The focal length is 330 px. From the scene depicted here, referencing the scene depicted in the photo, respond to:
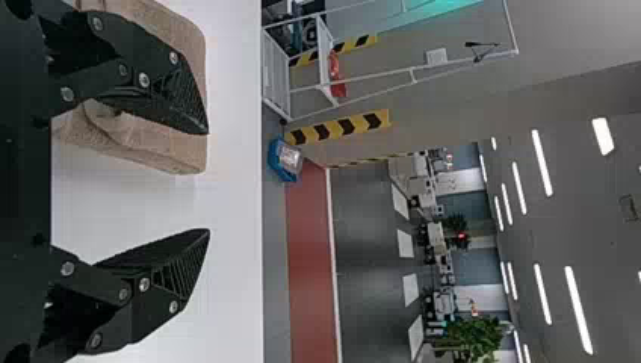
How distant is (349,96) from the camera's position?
231.0 centimetres

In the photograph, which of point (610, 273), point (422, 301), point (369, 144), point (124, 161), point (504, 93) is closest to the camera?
point (124, 161)

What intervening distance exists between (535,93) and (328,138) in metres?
1.347

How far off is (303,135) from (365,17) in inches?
39.36

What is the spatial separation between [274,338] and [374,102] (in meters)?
1.696

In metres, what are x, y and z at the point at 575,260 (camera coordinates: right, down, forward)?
(3.770, 1.220, 4.907)

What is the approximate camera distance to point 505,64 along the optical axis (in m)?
1.973

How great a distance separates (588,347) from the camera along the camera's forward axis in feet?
15.868

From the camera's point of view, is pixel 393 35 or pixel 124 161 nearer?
pixel 124 161

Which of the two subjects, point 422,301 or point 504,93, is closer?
point 504,93

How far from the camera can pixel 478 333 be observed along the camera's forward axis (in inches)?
316.67

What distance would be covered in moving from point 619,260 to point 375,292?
2770mm

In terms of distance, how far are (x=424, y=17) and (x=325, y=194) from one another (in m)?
1.792

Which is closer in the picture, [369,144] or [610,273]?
[369,144]

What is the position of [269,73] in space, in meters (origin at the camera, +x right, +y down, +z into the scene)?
(-0.386, -0.741, 2.275)

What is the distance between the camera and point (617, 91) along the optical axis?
2017 millimetres

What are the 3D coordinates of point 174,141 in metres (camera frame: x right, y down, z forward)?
(-0.155, -0.040, 0.337)

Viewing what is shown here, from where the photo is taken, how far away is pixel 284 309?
2.272 metres

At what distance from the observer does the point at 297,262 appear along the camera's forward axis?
2.537 meters

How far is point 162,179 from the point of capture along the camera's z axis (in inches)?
14.99

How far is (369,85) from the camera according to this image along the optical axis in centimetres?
230.3

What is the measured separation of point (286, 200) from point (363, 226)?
2118mm

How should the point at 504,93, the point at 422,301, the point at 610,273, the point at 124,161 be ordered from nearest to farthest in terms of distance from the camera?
the point at 124,161 → the point at 504,93 → the point at 610,273 → the point at 422,301
